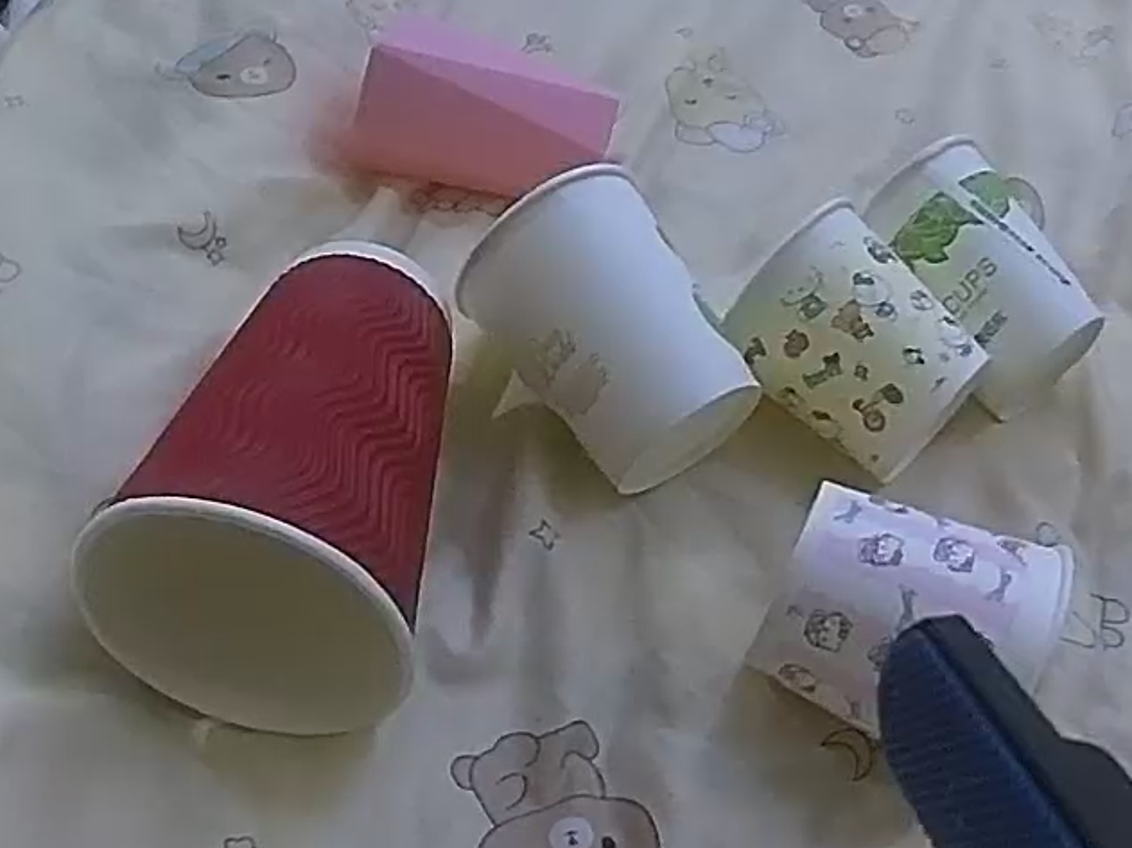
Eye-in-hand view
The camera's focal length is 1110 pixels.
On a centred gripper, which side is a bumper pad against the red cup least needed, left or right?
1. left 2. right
2. right
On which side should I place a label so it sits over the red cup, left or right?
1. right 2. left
2. left
